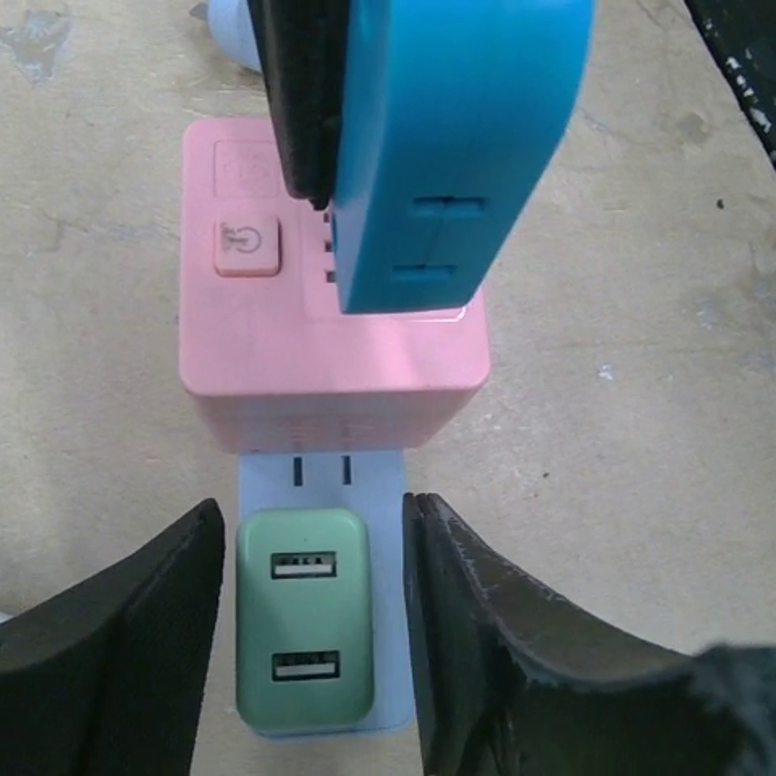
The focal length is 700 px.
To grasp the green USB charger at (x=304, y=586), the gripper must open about 2.5 cm.
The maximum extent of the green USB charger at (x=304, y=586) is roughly 3.9 cm.
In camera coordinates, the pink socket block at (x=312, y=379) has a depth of 12.8 cm.
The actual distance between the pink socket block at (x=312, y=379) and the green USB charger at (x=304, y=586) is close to 3.9 cm.
